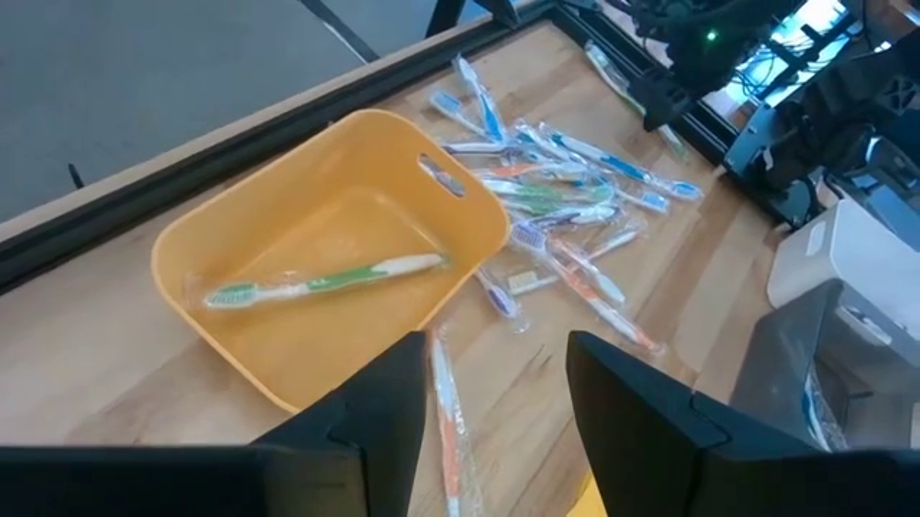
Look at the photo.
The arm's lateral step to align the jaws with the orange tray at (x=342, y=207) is 11.1 cm left.
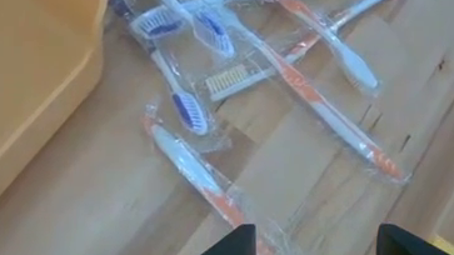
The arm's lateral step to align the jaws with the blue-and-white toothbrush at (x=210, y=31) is 5.3 cm left.
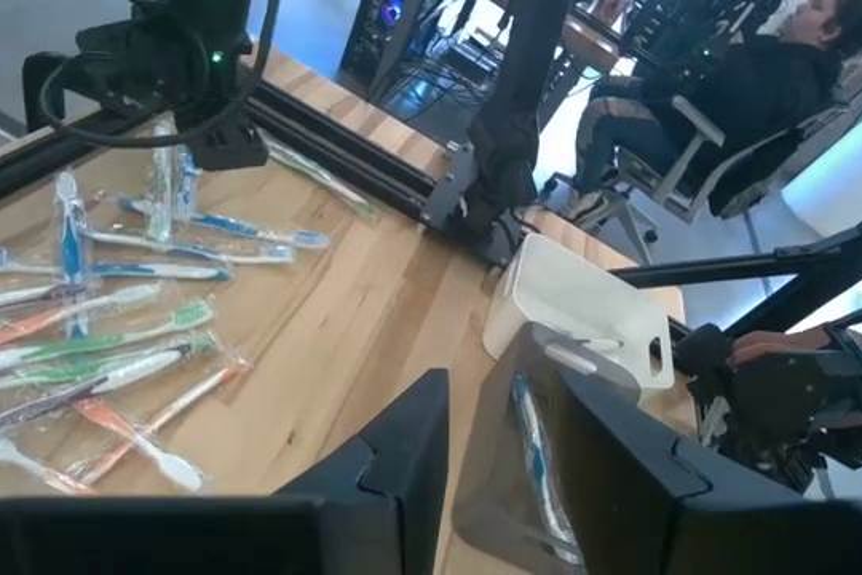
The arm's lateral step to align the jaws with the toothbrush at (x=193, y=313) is 23.2 cm left.
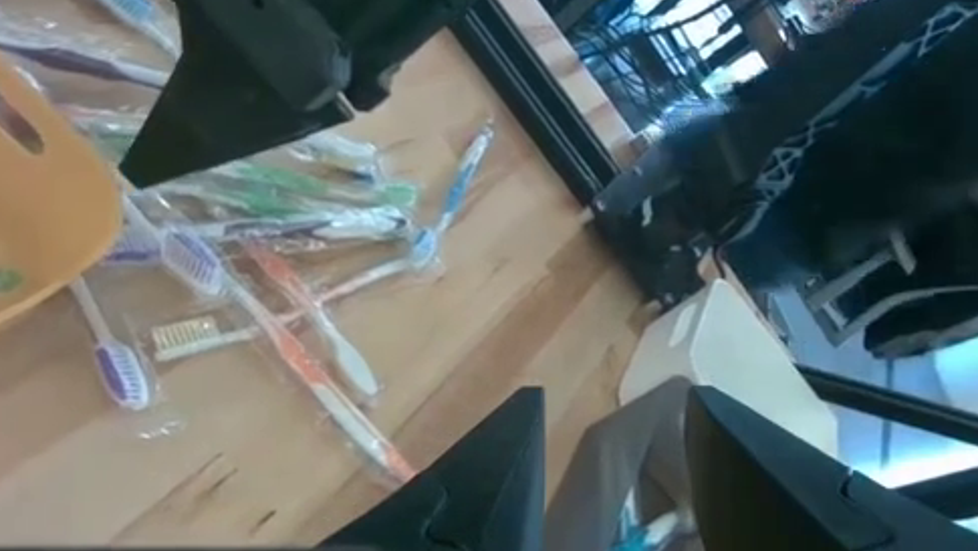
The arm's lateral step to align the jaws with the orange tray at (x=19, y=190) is 22.8 cm left.
